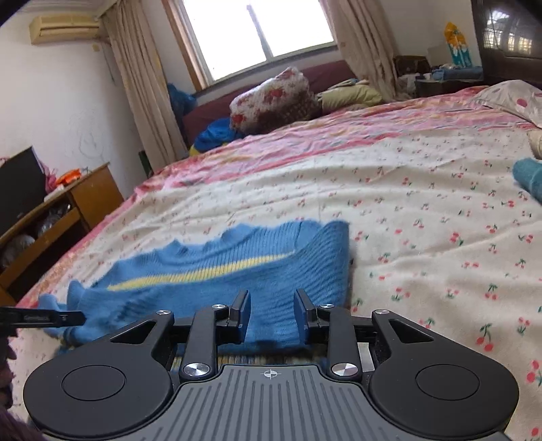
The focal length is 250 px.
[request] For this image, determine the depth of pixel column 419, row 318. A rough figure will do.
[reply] 140 mm
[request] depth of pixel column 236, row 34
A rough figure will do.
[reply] 1897 mm
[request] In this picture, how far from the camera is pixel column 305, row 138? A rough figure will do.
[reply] 728 mm
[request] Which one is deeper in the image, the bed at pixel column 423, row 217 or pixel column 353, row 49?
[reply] pixel column 353, row 49
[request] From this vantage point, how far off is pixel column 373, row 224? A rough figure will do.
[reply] 264 mm
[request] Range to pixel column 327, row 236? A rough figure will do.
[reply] 217 mm
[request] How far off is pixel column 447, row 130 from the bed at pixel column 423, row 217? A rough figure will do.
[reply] 386 mm
